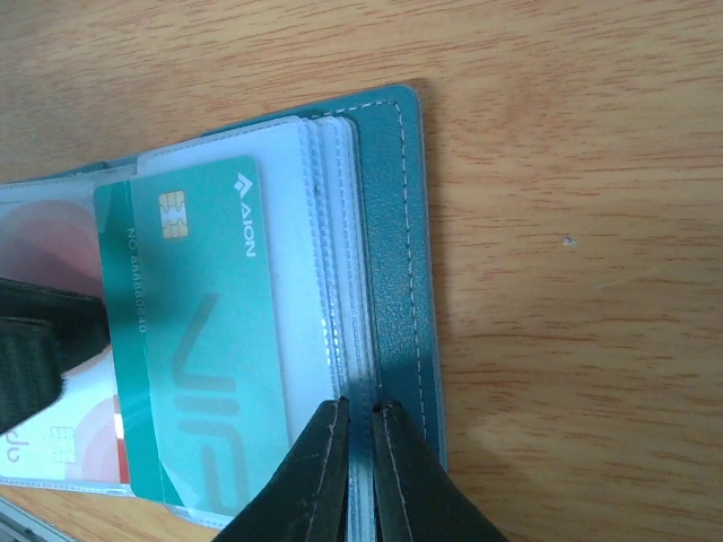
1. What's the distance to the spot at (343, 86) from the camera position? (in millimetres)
101 mm
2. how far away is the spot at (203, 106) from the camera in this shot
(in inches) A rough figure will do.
5 in
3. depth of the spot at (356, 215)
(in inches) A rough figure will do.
4 in
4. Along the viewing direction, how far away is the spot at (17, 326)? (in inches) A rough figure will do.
3 in
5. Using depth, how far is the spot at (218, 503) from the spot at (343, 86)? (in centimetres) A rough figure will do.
10 cm
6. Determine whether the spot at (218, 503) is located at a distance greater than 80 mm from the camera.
Yes
